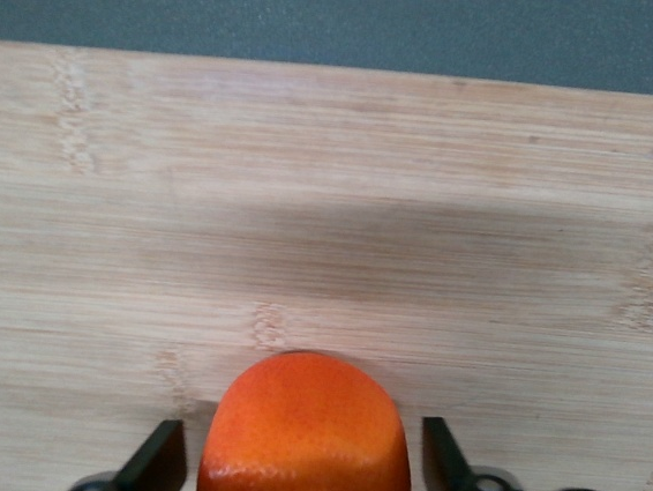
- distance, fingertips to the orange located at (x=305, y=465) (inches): 2.0
